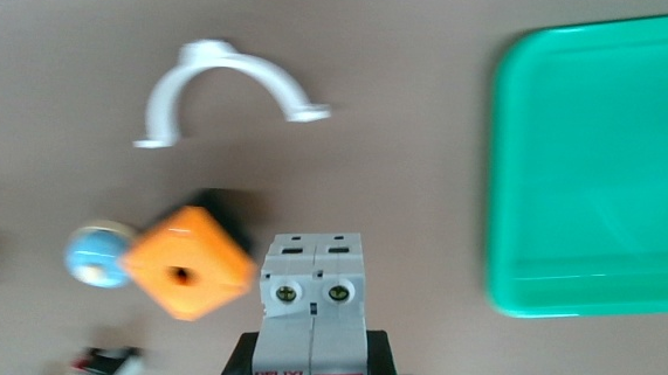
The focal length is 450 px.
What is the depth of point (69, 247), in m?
0.450
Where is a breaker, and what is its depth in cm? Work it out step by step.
Position in the image: (310, 374)
Endpoints: (254, 353), (366, 348)
Size in the image = sqrt((366 - 254)^2 + (353 - 348)^2) = 112 px
Actual size: about 3.5 cm
Distance from the camera = focal length * actual size / size in the image = 450 * 3.5 / 112 = 14.1 cm
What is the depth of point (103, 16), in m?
0.339
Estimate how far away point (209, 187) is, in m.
0.408
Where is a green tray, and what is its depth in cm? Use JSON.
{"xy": [601, 202], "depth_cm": 39.4}
